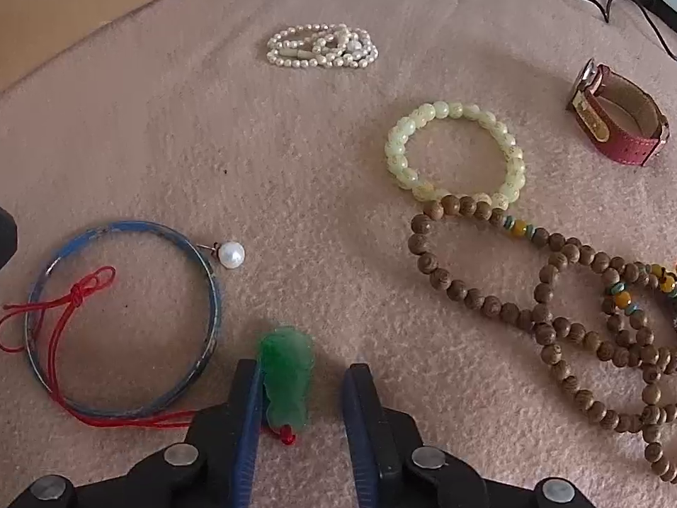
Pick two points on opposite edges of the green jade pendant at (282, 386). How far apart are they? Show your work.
Actual size ≈ 3.2 cm
Opposite edges: (277, 437), (289, 325)
Size in the image = sqrt((289 - 277)^2 + (437 - 325)^2) = 113 px
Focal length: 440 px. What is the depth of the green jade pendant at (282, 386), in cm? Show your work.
Depth = focal length * actual size / size in the image = 440 * 3.2 / 113 = 12.5 cm
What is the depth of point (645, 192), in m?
0.152
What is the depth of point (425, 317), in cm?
12.8
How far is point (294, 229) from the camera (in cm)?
14.5
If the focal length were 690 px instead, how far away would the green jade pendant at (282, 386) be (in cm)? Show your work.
Depth = focal length * actual size / size in the image = 690 * 3.2 / 113 = 19.5 cm
